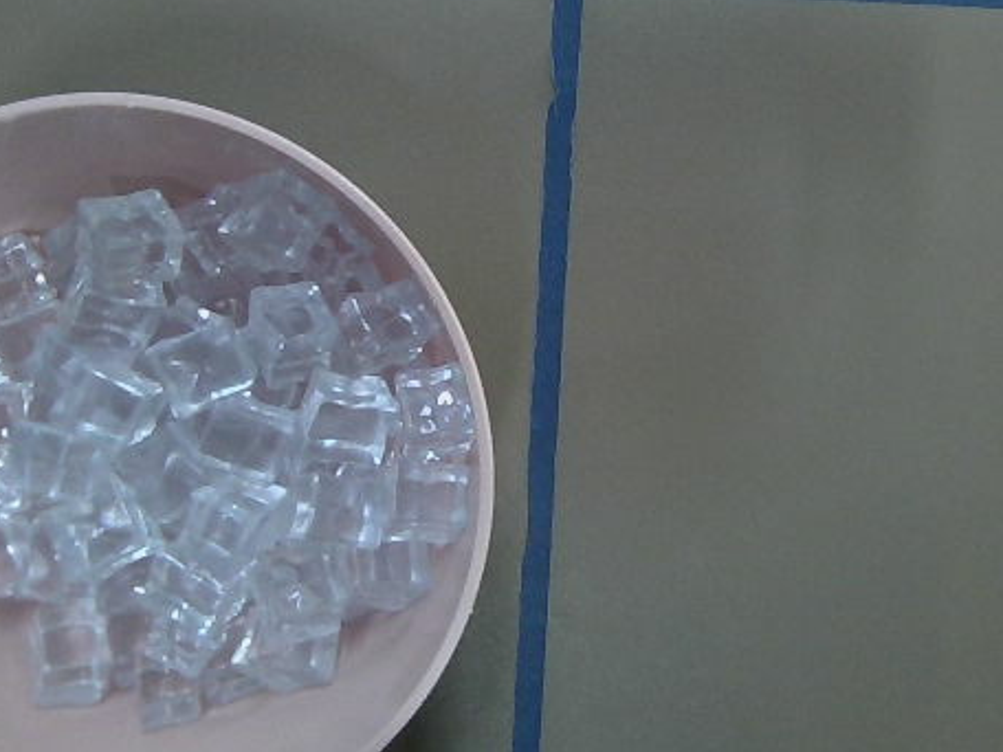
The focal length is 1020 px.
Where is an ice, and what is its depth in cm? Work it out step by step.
Location: (69, 629)
Opposite edges: (72, 601), (72, 704)
Span in the image = 704 - 601 = 103 px
Physical span: about 3.2 cm
Depth = focal length * physical span / span in the image = 1020 * 3.2 / 103 = 31.7 cm
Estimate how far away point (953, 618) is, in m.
0.361
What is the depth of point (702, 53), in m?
0.354
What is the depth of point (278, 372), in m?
0.309
